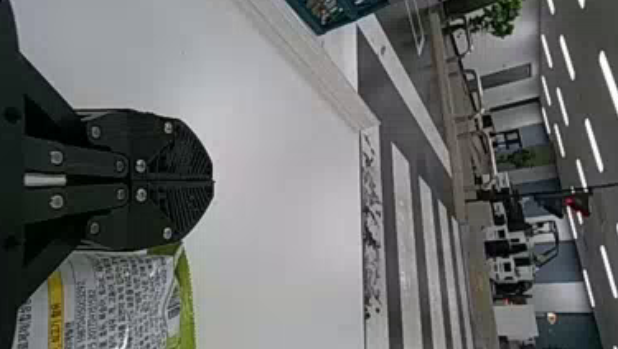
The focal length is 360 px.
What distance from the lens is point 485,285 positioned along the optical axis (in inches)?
253.53

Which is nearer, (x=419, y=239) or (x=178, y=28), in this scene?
(x=178, y=28)

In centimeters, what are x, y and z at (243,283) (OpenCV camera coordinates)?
(-6.1, 10.2, 33.5)

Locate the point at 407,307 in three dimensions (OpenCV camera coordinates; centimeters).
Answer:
(84.9, 114.0, 302.0)

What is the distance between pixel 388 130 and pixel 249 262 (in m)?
3.24

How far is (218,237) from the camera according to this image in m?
0.32

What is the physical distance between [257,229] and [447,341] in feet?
14.28

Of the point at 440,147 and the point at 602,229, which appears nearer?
the point at 440,147

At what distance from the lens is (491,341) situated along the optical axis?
18.991ft

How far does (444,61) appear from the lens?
707.8 centimetres

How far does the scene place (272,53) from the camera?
1.483ft

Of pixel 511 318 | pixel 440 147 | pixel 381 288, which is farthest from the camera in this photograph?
pixel 511 318

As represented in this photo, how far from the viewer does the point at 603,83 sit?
6033 mm

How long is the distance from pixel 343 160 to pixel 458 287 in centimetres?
528.7

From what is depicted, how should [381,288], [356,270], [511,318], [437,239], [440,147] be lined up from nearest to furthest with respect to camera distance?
[356,270] → [381,288] → [437,239] → [440,147] → [511,318]

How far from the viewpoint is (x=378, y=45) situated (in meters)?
3.72

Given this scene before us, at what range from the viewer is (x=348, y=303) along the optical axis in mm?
498

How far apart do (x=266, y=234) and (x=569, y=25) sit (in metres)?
9.66

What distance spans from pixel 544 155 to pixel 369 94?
12577 mm

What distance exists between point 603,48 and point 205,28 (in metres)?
7.59

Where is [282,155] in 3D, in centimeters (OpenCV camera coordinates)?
(-3.1, -2.3, 43.2)

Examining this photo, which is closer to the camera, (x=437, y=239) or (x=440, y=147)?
(x=437, y=239)

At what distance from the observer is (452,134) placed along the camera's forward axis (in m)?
6.64
